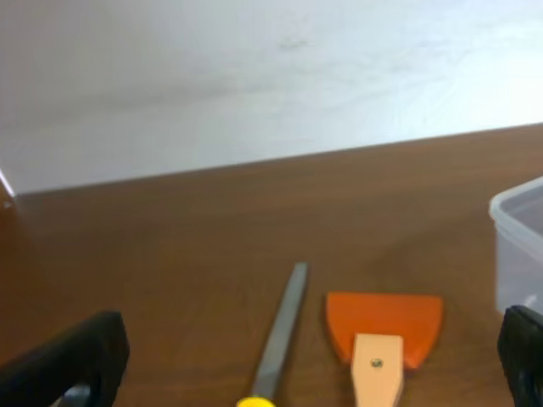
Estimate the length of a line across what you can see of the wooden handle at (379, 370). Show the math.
True size ≈ 3.5 cm
Edge pixels: (351, 370), (402, 370)
Apparent size = 402 - 351 = 51 px
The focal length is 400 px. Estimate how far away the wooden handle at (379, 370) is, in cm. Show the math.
Depth = focal length × true size / apparent size = 400 × 3.5 / 51 = 27.5 cm
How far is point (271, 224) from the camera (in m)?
0.478
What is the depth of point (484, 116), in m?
0.613
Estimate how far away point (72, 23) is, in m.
0.548
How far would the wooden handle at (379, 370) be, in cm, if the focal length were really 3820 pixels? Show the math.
Depth = focal length × true size / apparent size = 3820 × 3.5 / 51 = 262.2 cm
